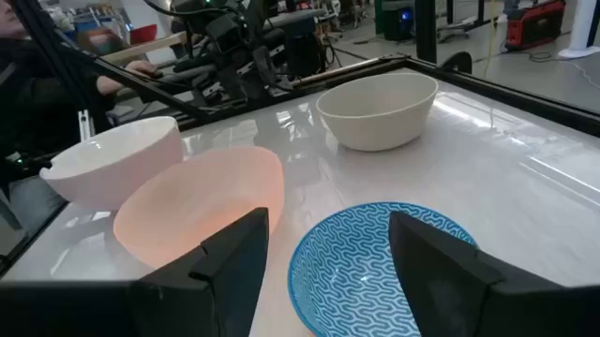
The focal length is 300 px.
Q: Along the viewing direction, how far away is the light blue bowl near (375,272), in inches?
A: 10.2 inches
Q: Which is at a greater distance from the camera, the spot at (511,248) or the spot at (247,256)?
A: the spot at (511,248)
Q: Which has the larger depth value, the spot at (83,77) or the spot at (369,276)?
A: the spot at (83,77)
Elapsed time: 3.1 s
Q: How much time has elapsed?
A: 3.1 s
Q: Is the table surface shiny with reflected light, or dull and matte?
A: Shiny with reflected light
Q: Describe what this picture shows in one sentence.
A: A robot gripper's dark fingers reach over a glossy white table with a pink bowl, a peach bowl, a cream bowl and a blue patterned dish, with a person and robotic equipment in the background.
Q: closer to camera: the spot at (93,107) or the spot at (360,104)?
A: the spot at (360,104)
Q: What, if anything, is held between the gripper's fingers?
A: Nothing is clearly held
